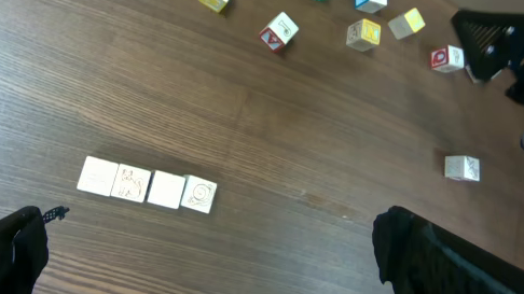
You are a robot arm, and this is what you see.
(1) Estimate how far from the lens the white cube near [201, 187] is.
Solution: 342 millimeters
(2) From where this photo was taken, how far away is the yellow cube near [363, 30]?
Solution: 452 millimeters
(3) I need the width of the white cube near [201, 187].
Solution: 29 millimeters
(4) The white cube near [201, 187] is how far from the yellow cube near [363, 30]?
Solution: 293 millimeters
